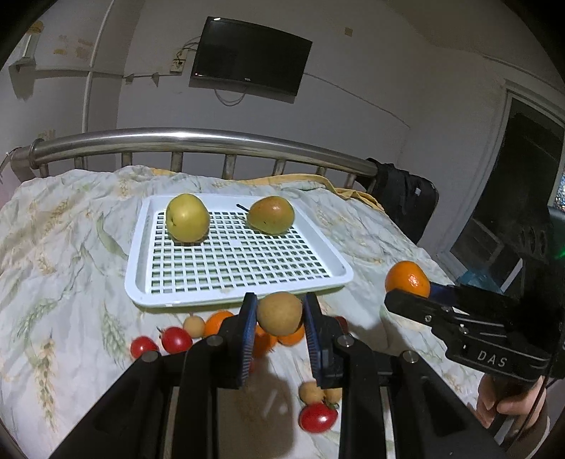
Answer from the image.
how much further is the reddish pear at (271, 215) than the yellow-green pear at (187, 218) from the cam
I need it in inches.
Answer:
3.3 inches.
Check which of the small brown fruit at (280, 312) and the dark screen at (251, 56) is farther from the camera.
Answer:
The dark screen.
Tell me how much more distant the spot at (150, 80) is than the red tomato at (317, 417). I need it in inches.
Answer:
33.6 inches.
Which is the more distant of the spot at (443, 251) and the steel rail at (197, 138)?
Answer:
The spot at (443, 251).
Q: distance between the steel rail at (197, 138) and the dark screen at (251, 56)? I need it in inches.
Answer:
43.5 inches.
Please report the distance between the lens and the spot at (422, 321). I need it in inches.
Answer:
4.7 inches.
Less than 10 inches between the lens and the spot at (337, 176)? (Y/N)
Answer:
N.
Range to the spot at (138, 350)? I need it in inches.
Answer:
5.9 inches.
